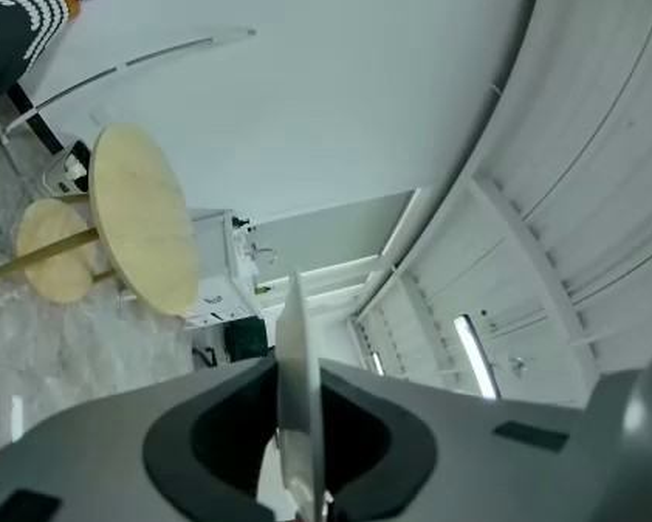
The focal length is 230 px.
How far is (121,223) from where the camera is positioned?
34.9cm

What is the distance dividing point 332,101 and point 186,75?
0.67 metres

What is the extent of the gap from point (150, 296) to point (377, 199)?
6.401 ft

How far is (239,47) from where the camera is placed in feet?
2.13

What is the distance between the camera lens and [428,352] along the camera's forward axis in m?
3.07

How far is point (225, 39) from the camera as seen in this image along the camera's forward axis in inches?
23.75

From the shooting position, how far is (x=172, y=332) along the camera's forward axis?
160.3cm

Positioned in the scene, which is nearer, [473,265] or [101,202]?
[101,202]

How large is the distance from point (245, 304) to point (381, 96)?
5.241 ft

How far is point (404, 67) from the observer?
3.095ft

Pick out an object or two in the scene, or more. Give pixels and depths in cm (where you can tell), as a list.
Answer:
- table (141,222): 43.3 cm
- plate (296,378)

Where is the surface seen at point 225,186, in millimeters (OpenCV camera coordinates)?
(-569, -428, 1211)

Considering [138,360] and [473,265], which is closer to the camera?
[138,360]

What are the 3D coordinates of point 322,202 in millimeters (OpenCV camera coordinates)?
(-16, -420, 1637)

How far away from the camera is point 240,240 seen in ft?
5.28

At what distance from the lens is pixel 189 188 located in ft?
3.67

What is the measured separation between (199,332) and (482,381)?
259.6 centimetres

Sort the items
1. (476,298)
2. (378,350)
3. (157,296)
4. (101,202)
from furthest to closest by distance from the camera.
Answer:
(378,350) > (476,298) > (157,296) > (101,202)
